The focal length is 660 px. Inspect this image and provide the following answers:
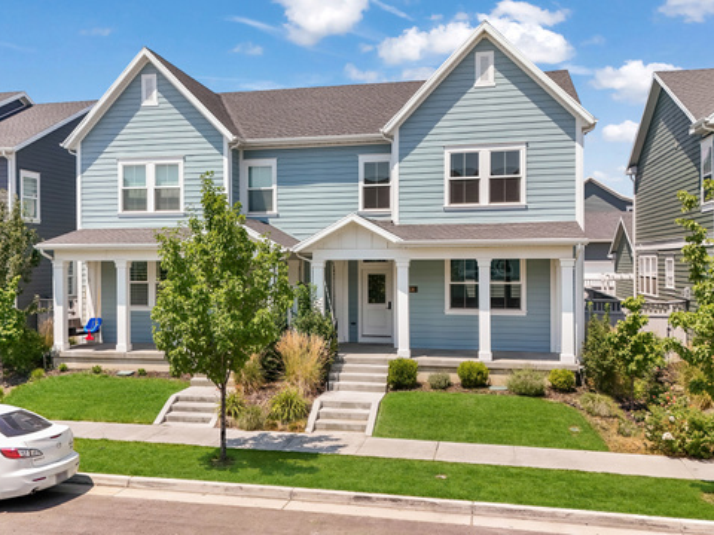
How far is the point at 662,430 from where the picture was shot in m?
13.0

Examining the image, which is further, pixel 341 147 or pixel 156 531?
pixel 341 147

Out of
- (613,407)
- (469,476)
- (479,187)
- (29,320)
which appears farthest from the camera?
(29,320)

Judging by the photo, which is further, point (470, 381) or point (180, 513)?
point (470, 381)

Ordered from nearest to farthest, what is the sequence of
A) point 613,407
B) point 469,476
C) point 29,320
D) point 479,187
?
1. point 469,476
2. point 613,407
3. point 479,187
4. point 29,320

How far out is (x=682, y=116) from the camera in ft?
69.8

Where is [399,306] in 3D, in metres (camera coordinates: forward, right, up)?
(17.55, 1.12, -1.04)

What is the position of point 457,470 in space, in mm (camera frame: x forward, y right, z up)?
(11441, 1720, -3492)

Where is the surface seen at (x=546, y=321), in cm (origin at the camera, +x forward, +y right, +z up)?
(1871, 528, -152)

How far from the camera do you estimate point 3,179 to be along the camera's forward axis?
23208mm

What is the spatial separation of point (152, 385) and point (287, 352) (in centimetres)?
385

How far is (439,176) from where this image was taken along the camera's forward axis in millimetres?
18961

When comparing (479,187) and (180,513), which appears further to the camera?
(479,187)

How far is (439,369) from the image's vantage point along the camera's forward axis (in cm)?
1709

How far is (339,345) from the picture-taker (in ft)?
64.3

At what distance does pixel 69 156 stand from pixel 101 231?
825 cm

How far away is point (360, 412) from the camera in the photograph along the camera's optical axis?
1481 centimetres

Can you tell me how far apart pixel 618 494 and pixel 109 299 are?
16.6 metres

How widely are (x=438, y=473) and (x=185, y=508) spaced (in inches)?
166

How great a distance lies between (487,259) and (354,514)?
361 inches

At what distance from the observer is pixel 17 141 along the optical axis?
2339cm

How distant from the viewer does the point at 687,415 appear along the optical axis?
1272 cm

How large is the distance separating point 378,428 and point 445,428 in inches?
55.0
